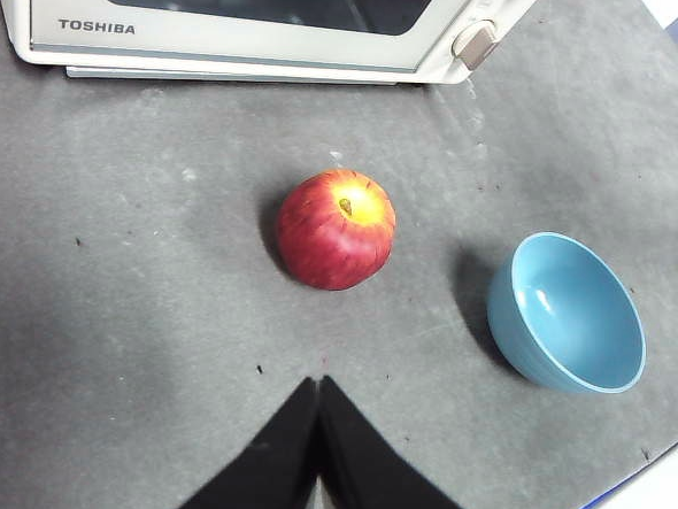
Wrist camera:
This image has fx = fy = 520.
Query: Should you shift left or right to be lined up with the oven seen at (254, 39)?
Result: left
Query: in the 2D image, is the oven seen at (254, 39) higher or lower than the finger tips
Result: higher
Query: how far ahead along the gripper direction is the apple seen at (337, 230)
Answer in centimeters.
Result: roughly 18.3cm
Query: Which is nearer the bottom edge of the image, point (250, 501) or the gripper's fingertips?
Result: point (250, 501)
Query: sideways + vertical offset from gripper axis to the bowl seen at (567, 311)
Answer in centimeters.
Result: right by 20.0cm, down by 11.4cm
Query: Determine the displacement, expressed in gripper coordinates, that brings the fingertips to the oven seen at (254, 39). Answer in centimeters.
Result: left by 4.4cm, up by 9.0cm, forward by 28.0cm
